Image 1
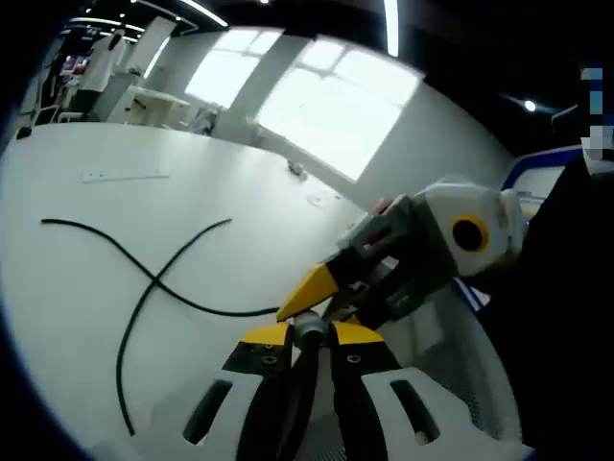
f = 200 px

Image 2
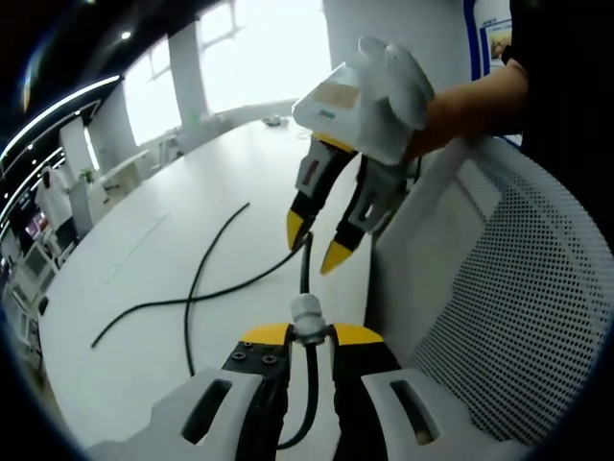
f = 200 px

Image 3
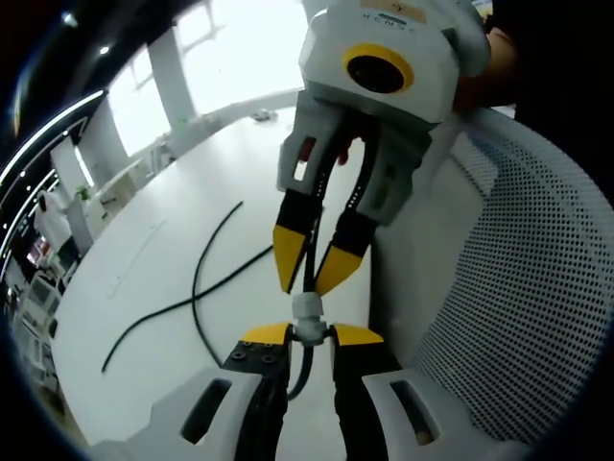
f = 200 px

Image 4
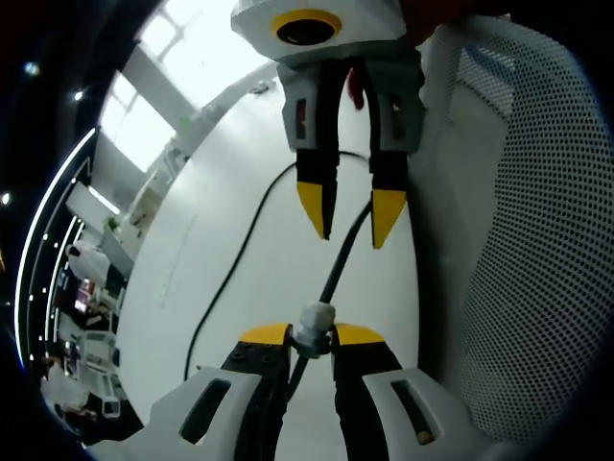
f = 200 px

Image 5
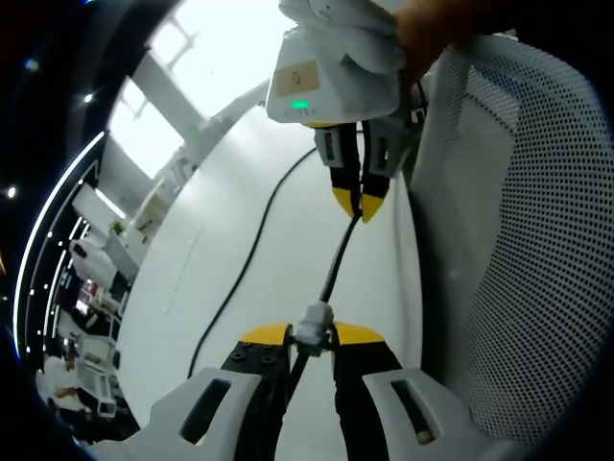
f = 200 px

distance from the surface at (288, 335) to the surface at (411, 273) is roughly 0.18 metres
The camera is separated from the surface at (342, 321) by 0.22 metres.
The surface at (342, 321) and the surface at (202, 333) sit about 0.28 metres from each other.
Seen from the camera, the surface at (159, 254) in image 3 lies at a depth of 0.38 metres.
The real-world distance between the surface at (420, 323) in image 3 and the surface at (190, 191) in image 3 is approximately 0.72 metres.
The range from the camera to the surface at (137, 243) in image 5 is 2.03 metres.
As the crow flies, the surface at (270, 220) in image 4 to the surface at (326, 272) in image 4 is 0.16 metres.
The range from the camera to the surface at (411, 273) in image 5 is 0.22 metres.
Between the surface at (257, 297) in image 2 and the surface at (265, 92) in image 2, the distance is 2.40 metres.
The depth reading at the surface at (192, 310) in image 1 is 0.24 metres.
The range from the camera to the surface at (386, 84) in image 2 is 0.07 metres.
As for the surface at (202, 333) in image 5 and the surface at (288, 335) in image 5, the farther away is the surface at (202, 333) in image 5.
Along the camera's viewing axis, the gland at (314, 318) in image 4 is 0.10 metres out.
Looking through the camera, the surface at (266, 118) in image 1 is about 2.34 metres away.
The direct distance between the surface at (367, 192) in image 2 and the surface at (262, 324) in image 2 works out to 0.21 metres.
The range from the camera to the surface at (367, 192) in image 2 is 0.16 metres.
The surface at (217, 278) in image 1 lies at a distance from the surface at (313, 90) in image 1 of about 2.60 metres.
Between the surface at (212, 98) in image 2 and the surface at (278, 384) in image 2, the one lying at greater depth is the surface at (212, 98) in image 2.
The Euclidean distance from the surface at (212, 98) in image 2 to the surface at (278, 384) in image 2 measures 2.87 metres.
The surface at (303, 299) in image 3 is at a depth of 0.12 metres.
